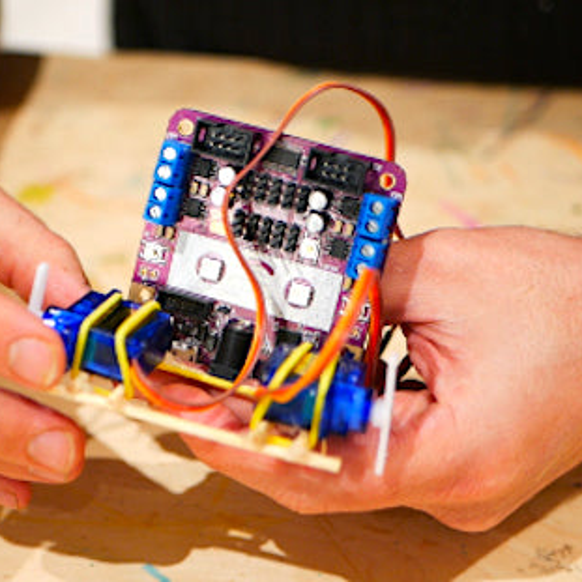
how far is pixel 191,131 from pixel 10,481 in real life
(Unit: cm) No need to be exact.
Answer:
10 cm.
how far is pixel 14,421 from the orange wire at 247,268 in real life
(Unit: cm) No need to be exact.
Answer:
7 cm.
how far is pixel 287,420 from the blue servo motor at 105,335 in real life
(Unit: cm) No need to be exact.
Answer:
4 cm.
